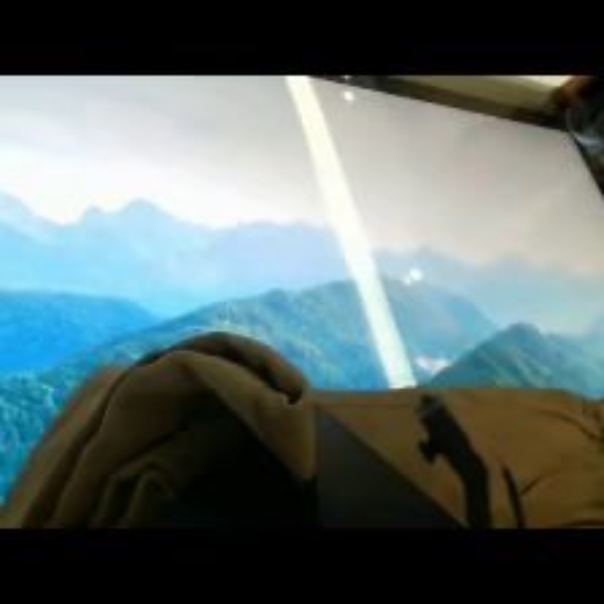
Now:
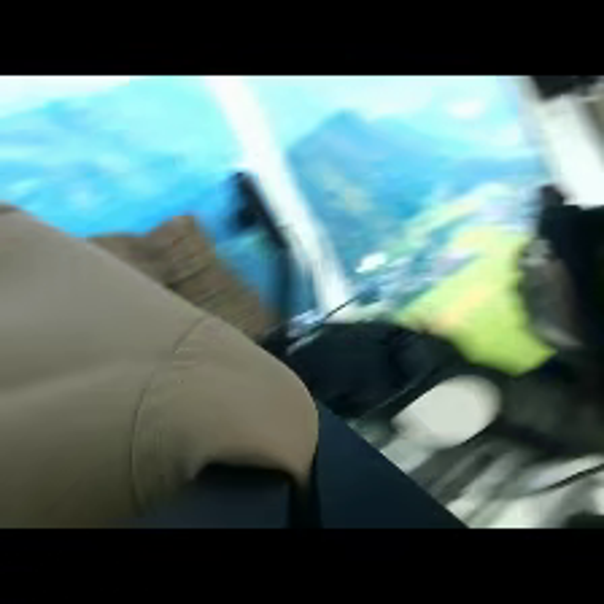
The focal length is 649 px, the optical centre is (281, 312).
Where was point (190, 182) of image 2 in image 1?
[334, 375]
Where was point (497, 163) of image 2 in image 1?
out of view
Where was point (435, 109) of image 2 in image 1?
[579, 341]
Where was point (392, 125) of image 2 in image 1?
[534, 350]
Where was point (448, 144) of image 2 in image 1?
[594, 376]
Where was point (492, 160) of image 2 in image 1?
out of view
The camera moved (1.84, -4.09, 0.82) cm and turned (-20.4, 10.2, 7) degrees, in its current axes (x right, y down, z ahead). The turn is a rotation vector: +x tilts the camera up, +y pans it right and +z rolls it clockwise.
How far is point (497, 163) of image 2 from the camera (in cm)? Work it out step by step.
Match in image 1: out of view, so can't triangulate
Depth ~ 87.3 cm
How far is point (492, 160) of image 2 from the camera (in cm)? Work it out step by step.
Match in image 1: out of view, so can't triangulate
Depth ~ 87.0 cm
